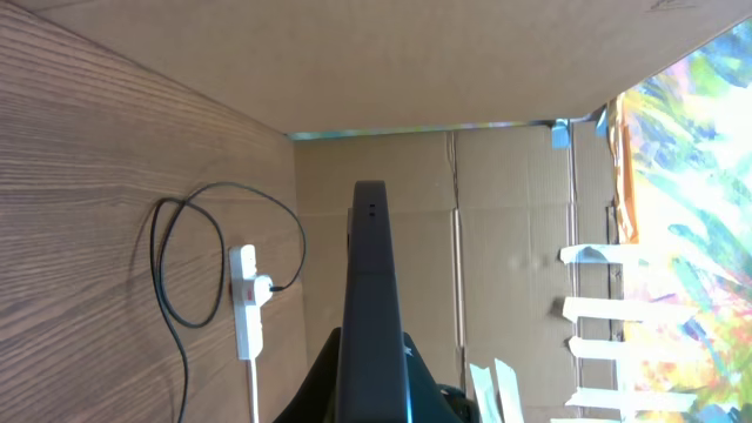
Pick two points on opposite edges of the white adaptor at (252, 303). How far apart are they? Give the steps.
Real span ≈ 21.0 cm
Edge pixels: (247, 244), (258, 354)
Span in pixels = √((258 - 247)² + (354 - 244)²) = 111 px
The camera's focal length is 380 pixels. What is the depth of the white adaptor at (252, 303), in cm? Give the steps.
Depth = focal length × real span / span in pixels = 380 × 21.0 / 111 = 71.9 cm
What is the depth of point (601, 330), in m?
0.999
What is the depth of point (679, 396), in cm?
98.5
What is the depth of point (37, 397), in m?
0.329
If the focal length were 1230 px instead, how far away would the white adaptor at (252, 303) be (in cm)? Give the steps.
Depth = focal length × real span / span in pixels = 1230 × 21.0 / 111 = 232.7 cm
